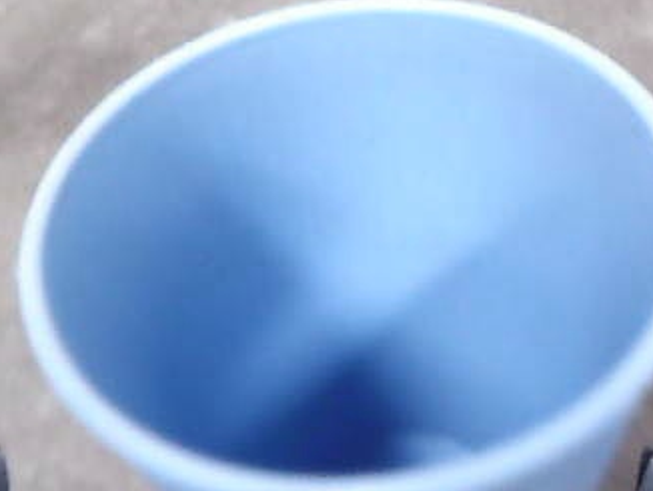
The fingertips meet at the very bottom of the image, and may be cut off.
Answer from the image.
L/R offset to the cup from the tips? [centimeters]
Best guess: 0.7 cm right.
